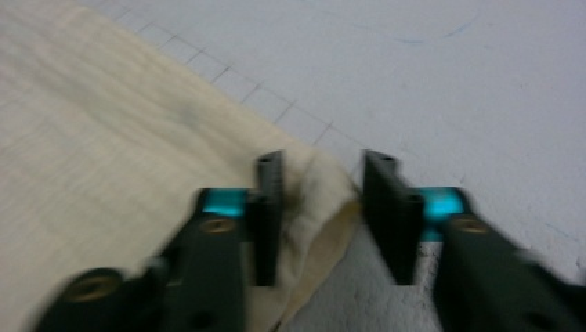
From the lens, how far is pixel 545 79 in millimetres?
131

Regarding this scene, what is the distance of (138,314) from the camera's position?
0.055 meters

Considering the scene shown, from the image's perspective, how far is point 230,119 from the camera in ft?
0.366

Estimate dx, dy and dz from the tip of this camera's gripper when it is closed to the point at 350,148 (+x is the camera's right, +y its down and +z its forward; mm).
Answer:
(14, -13, 8)

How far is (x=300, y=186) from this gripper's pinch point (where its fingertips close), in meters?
0.018

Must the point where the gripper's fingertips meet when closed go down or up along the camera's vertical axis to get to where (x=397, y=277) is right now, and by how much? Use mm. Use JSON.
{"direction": "down", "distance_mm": 22}

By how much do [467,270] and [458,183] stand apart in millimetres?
65

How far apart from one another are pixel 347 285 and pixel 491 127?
3.41 inches

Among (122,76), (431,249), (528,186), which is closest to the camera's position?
(431,249)

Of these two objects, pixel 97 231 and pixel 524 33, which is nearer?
pixel 97 231

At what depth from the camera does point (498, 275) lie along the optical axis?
0.054 metres

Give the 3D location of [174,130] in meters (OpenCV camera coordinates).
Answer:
(-0.045, -0.013, 0.114)

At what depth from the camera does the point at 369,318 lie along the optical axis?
3.67 inches

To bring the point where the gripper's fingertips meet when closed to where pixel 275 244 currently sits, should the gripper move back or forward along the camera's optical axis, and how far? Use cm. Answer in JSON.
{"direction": "back", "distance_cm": 3.8}

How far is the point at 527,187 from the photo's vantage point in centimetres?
10.9

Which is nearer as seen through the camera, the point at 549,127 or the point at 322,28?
the point at 549,127

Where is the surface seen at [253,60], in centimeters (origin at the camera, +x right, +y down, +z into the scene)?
(-1.9, -5.1, 14.6)

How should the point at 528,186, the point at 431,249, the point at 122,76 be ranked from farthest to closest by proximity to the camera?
the point at 122,76 > the point at 528,186 > the point at 431,249

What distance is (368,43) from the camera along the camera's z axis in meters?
0.147

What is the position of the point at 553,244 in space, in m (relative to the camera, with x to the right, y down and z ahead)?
(0.088, 0.026, 0.100)

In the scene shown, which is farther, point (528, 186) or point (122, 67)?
point (122, 67)

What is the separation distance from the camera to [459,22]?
150mm

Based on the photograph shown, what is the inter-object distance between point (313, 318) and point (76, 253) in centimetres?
8.7

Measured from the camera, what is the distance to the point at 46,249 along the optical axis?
0.108m

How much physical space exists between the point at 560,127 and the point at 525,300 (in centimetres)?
10.6

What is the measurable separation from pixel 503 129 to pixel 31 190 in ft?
0.632

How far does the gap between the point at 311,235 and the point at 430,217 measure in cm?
3.2
